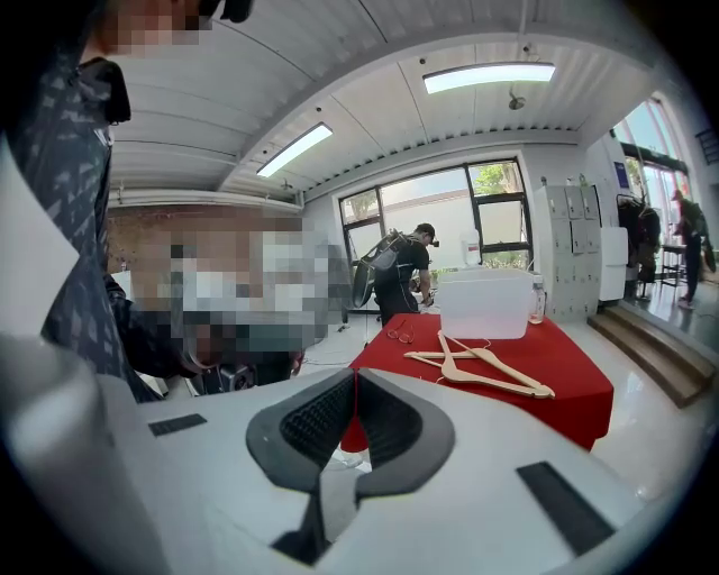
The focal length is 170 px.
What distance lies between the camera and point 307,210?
388.5 cm

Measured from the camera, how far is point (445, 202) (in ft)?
9.051

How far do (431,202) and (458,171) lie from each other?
31.27 inches

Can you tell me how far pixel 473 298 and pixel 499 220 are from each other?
299.4cm

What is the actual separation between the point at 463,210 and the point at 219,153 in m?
3.998

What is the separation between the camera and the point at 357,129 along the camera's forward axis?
1.865 m

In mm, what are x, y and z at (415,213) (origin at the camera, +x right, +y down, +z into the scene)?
(1167, -1357, 3082)

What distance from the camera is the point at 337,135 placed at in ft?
6.358

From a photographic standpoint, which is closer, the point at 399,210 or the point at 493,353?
the point at 493,353

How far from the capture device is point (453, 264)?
115.53 inches

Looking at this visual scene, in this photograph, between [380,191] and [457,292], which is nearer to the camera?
[457,292]

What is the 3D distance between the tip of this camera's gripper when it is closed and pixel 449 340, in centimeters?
64.6

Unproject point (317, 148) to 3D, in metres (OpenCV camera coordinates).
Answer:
(-0.589, -2.075, 2.179)

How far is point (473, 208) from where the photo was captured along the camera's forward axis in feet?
8.144

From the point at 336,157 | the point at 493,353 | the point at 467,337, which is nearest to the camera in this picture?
the point at 493,353

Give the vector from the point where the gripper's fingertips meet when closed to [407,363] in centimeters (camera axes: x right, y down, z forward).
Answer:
(18.3, 22.2, 42.7)

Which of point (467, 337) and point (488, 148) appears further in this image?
point (488, 148)

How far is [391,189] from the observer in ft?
10.441

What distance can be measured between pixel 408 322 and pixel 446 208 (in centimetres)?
285.2

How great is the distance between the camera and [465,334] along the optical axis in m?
0.586

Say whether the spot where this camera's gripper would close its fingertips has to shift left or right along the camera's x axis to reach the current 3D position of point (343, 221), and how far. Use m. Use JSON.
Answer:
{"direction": "left", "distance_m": 0.281}

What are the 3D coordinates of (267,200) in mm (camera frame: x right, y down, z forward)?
(-1717, -1622, 2914)

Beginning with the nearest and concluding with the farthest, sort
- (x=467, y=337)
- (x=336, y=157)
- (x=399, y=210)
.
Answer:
1. (x=467, y=337)
2. (x=336, y=157)
3. (x=399, y=210)

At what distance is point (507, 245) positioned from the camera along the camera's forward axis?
2373mm

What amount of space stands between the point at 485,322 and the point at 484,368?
0.664 ft

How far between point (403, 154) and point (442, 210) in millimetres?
1232

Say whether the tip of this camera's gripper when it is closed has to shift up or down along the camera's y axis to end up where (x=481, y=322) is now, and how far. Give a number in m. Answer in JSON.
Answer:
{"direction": "down", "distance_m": 0.098}
